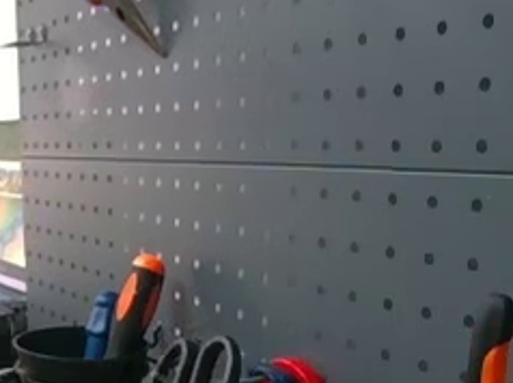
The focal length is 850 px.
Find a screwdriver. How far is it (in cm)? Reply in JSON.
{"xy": [141, 289], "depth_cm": 51.4}
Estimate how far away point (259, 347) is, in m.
0.468
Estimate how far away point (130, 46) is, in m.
0.557
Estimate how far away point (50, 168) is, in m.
0.694
